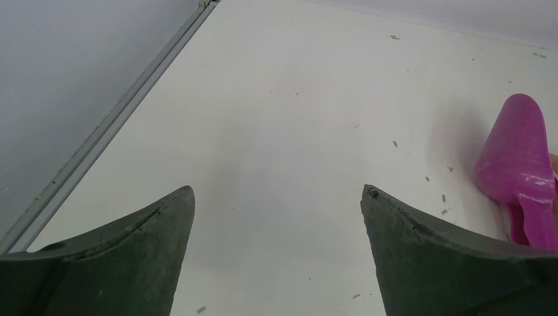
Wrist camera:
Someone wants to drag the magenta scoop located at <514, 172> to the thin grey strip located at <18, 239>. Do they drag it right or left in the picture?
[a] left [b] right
[a] left
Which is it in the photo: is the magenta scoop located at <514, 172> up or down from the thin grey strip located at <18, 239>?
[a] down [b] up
[b] up
